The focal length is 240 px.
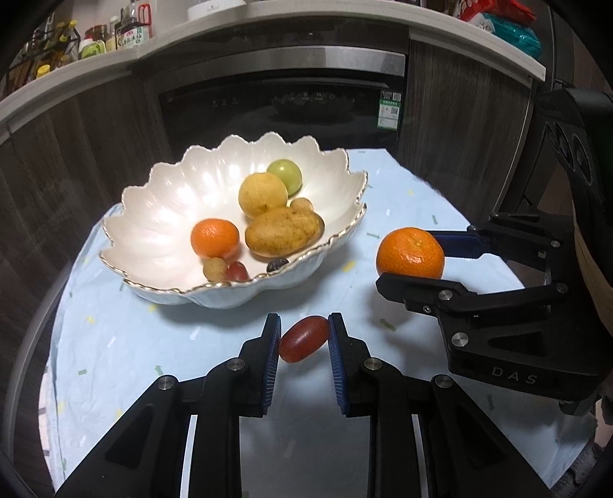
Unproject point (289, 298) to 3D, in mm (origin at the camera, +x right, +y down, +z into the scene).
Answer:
(-12, 33, 201)

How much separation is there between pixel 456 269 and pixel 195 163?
35.9cm

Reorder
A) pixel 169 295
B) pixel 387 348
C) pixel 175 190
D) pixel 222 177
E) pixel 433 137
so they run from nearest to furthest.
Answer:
pixel 169 295, pixel 387 348, pixel 175 190, pixel 222 177, pixel 433 137

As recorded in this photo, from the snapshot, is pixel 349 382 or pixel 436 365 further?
pixel 436 365

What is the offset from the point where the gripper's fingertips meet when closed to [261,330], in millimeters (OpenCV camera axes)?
(-33, 21, 50)

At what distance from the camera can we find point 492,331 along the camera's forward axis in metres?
0.07

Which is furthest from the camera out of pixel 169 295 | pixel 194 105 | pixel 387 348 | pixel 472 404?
pixel 194 105

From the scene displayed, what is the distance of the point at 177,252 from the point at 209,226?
0.226 feet

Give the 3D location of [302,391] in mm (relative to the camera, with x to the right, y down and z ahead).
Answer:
(-1, 91, 146)

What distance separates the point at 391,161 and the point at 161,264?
0.38 metres

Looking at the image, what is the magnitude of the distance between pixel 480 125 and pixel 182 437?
2.042 feet

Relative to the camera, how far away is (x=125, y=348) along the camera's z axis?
15.8 cm

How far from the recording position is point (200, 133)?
49.3 cm

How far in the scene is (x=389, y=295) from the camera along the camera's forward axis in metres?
0.13

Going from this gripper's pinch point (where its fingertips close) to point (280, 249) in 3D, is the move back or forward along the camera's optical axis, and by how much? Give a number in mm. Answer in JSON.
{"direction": "forward", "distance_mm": 76}

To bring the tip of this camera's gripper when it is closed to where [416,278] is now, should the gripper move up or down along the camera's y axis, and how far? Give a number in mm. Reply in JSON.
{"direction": "up", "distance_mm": 25}

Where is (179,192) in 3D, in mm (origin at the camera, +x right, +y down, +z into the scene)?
(-169, -92, 279)

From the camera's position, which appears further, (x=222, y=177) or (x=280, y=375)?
(x=222, y=177)

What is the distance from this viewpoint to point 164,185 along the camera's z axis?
10.47 inches

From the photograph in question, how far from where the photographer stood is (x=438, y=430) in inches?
1.96

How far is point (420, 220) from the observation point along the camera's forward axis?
26.4 centimetres

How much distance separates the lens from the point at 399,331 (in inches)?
6.85

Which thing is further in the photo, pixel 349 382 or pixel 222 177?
pixel 222 177

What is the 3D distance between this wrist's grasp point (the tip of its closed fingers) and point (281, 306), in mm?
68

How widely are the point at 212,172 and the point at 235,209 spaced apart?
0.08 meters

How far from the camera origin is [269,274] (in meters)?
0.14

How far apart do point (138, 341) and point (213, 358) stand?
3.11 inches
